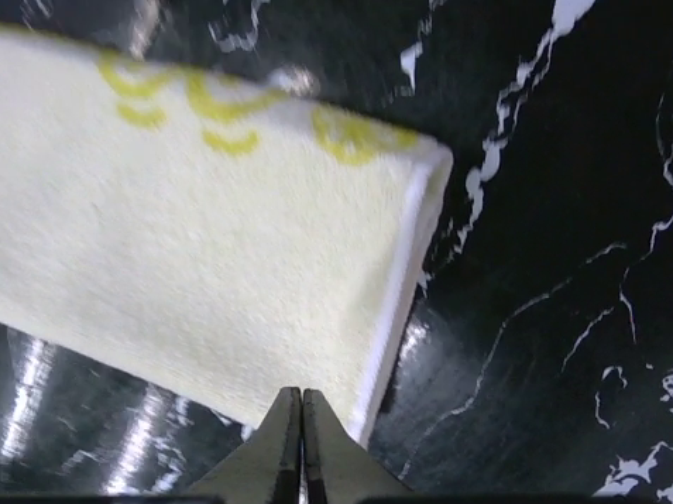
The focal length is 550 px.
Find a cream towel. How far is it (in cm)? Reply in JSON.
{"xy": [212, 233], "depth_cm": 20.0}
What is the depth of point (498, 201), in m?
0.181
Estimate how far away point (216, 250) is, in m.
0.201
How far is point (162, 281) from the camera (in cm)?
21.3
